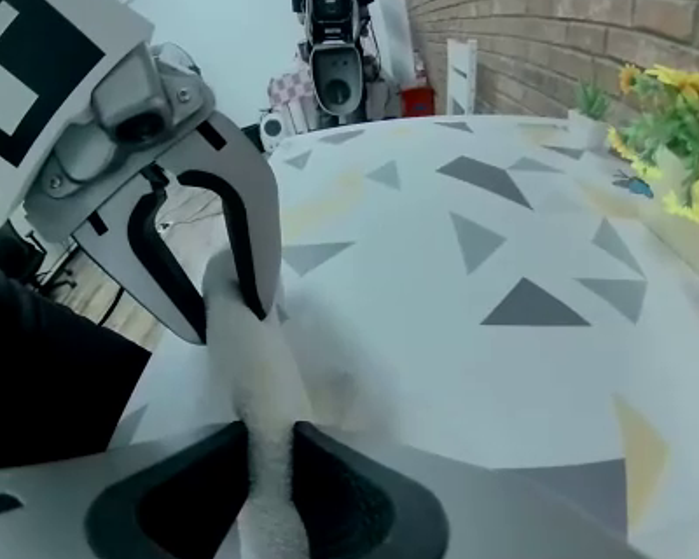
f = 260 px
Input: Say the depth of the spot at (x=229, y=367). Use mm. Use a full sentence.
Output: The z-distance from the camera to the spot at (x=229, y=367) is 118 mm.
Input: Please verify whether the lens is less than 200 mm from the spot at (x=462, y=434). True or false?
Output: true
Input: What's the z-distance of the spot at (x=193, y=350) from the camera? Use mm. Use a full sentence.
Output: Seen from the camera, the spot at (x=193, y=350) lies at a depth of 172 mm.
Input: What depth does the camera see the spot at (x=257, y=483) at? Use mm. Use a full sentence.
Output: The image puts the spot at (x=257, y=483) at a depth of 86 mm.
Input: How far off is the spot at (x=439, y=331) from whoever took this picture? Use mm. Use a full sentence.
Output: From the viewpoint of this photo, the spot at (x=439, y=331) is 170 mm away.
Input: Give the depth of the spot at (x=285, y=503) relative to the camera. Use mm. Use a full sentence.
Output: The z-distance from the camera to the spot at (x=285, y=503) is 85 mm.
